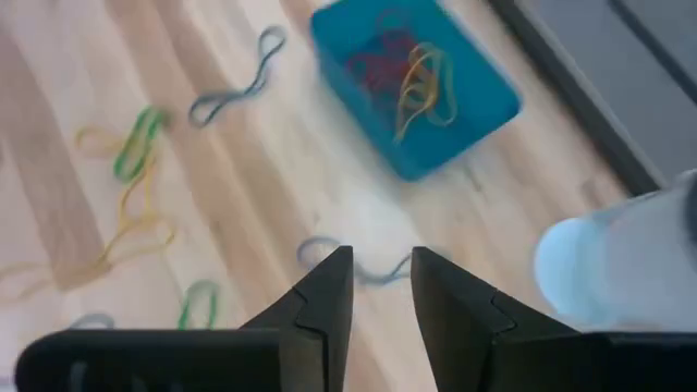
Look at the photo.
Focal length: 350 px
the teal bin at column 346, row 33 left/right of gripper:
left
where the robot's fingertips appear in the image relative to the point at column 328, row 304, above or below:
above
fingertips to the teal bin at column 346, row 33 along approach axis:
311 mm
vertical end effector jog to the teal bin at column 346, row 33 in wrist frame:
89 mm up
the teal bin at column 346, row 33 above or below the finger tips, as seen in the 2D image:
above
